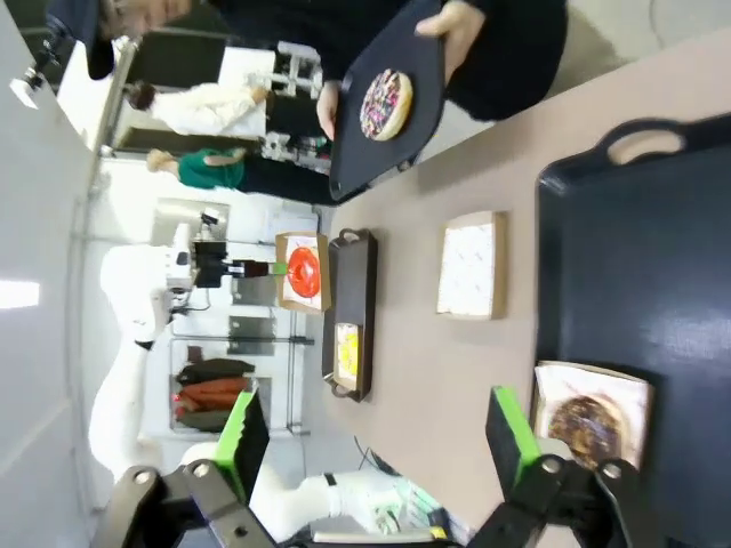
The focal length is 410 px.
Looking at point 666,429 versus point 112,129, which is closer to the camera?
point 666,429

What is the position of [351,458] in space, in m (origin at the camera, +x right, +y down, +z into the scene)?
(-0.121, 1.374, 3.056)

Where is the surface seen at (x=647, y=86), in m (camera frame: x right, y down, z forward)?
(0.285, -0.200, 0.318)

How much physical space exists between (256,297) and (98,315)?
5.289ft

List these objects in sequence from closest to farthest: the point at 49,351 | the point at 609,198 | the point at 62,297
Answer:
the point at 609,198
the point at 49,351
the point at 62,297

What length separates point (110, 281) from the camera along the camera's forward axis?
2.111 ft

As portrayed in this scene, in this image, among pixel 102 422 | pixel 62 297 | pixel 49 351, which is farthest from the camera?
pixel 62 297

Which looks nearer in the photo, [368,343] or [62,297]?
[368,343]

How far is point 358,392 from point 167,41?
13.064ft

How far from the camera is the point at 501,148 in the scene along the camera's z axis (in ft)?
1.76

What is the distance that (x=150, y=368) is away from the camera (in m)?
3.58

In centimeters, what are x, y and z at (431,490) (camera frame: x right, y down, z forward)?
(11.0, 35.3, 64.0)

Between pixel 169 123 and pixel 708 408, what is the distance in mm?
2376

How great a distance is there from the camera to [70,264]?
10.253 ft

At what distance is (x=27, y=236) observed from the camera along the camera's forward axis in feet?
7.28

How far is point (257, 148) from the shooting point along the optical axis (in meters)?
3.10

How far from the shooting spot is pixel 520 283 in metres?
0.50

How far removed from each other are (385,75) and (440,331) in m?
0.40

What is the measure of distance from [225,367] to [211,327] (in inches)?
16.22

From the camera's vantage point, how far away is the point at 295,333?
4.13m

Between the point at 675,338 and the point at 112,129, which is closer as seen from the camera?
the point at 675,338

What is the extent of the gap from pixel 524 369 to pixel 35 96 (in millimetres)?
3077

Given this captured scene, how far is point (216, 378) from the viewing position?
3704 mm
